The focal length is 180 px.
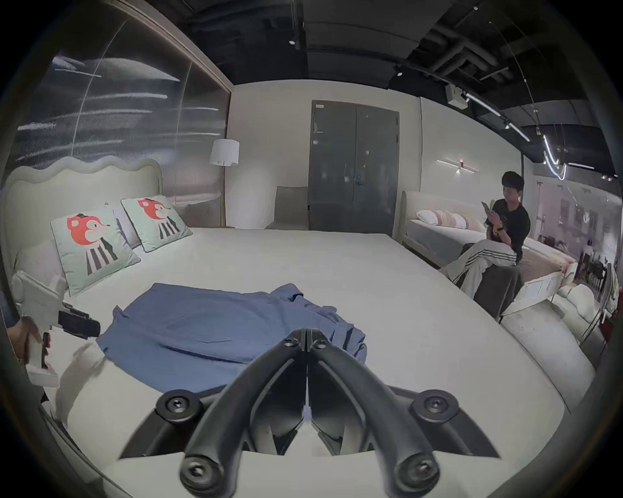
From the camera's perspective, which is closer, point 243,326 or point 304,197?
point 243,326

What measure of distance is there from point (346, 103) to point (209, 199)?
258.5 cm

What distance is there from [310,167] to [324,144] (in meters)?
0.442

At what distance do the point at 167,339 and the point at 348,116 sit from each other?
3237 mm

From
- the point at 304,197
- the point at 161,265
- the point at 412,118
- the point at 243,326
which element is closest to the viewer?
the point at 243,326

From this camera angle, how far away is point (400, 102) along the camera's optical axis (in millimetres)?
2251

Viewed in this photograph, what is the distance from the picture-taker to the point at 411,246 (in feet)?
8.107

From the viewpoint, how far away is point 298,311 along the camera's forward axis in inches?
16.16

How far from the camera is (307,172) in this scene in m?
2.673

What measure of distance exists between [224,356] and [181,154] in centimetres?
222.6

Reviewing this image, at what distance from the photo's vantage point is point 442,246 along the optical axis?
174.5cm

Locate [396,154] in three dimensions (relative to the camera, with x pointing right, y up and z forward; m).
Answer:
(1.387, 1.573, 2.557)

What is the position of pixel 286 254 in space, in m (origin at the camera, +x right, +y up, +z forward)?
(-0.114, -0.020, 0.844)

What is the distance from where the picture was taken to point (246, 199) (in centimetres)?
274.4

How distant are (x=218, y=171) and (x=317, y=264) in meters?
2.581

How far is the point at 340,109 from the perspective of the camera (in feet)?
7.692

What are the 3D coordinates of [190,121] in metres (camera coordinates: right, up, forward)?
(-1.448, 1.545, 1.546)

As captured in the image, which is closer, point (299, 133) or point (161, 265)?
point (161, 265)

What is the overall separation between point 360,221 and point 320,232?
183.3cm

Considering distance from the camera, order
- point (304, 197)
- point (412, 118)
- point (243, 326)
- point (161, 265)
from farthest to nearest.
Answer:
1. point (412, 118)
2. point (304, 197)
3. point (161, 265)
4. point (243, 326)

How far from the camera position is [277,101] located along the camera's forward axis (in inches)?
90.44

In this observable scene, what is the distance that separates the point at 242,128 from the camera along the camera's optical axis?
2.421 metres
